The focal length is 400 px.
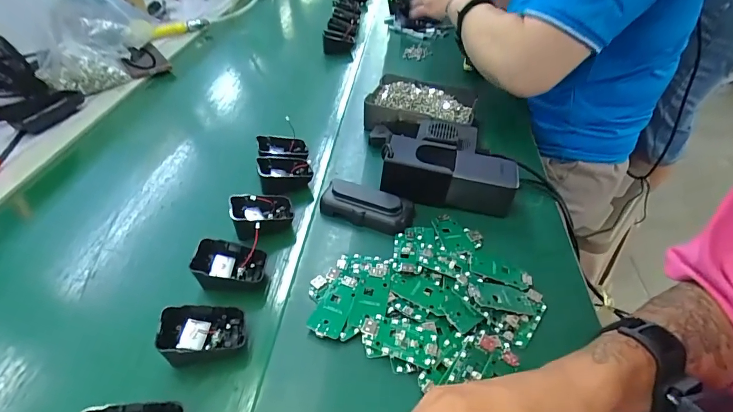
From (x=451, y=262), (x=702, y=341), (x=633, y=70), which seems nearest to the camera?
(x=702, y=341)

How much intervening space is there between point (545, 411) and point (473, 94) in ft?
1.803

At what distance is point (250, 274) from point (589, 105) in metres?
0.597

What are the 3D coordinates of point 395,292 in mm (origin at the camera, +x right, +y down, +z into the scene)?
(27, 83, 380)

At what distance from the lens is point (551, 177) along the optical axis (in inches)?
28.31

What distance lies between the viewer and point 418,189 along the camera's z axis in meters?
0.482

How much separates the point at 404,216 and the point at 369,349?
0.163 meters

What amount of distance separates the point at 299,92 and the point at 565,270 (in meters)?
0.782

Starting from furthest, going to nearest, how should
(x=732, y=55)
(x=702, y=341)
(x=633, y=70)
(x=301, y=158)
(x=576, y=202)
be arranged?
(x=732, y=55) > (x=576, y=202) > (x=633, y=70) > (x=301, y=158) > (x=702, y=341)

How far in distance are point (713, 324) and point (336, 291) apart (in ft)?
0.983

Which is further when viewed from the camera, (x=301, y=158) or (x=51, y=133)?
(x=51, y=133)

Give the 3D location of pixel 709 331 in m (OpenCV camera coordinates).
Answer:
(0.252, 0.092, 0.293)

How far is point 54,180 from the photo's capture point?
70.0 cm

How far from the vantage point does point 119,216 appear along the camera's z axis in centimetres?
49.2

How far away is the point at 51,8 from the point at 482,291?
80.7 centimetres

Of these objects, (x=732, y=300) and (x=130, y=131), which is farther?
(x=130, y=131)

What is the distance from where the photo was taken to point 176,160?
1.887ft

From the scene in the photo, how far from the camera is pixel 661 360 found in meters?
0.263

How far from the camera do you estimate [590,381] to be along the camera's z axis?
8.96 inches

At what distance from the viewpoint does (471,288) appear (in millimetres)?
375

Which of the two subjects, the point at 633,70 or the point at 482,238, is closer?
the point at 482,238

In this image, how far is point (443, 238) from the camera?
44.3 centimetres

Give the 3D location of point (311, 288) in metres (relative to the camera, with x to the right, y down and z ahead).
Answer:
(-0.053, 0.081, 0.390)
